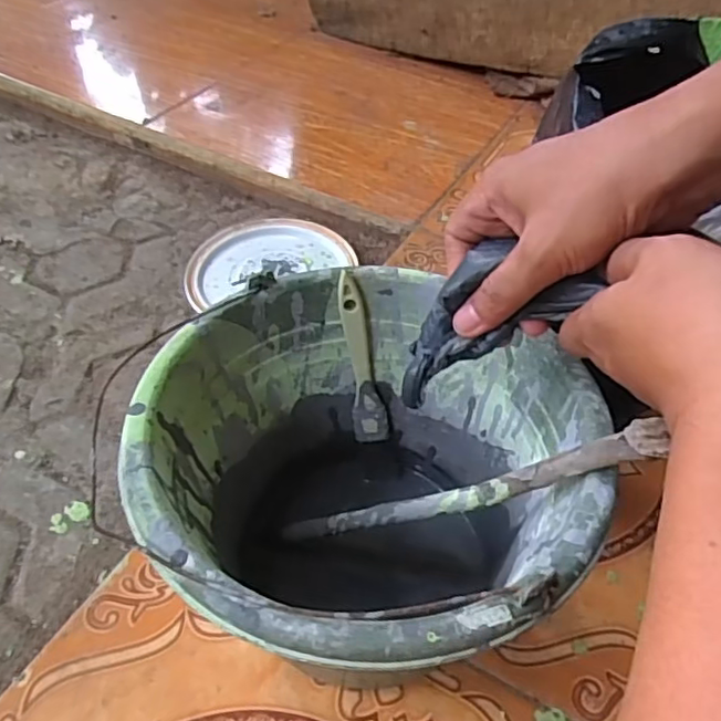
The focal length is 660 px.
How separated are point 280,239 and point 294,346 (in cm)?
33.0

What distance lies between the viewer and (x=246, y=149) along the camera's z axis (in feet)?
2.728

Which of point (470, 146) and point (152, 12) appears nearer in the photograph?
point (470, 146)

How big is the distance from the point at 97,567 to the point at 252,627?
0.267 metres

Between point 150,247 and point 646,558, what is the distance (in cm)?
58.0

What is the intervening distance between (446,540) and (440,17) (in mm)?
789

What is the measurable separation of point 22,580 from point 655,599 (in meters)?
0.445

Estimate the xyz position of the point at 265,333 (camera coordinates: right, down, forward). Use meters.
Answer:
(-0.061, -0.017, 0.426)

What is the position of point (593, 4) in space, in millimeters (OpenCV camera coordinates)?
(287, -438, 819)

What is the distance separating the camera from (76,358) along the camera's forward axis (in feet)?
2.057

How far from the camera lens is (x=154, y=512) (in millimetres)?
298

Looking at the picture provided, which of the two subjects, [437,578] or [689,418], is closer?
[689,418]

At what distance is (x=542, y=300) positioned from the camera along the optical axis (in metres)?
0.318

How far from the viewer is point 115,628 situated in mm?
427

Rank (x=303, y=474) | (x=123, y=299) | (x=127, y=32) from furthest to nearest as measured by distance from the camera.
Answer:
(x=127, y=32) → (x=123, y=299) → (x=303, y=474)

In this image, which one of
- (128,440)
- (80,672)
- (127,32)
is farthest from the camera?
(127,32)

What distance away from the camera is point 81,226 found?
0.757 m

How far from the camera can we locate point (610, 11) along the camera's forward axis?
2.671 feet

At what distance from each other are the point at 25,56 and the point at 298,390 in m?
0.836

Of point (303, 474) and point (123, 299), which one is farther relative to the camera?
point (123, 299)

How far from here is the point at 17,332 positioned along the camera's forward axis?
25.44 inches

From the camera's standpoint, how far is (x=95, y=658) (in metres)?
0.414

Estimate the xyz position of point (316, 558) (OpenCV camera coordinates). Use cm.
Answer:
(-3.0, 13.7, 45.8)
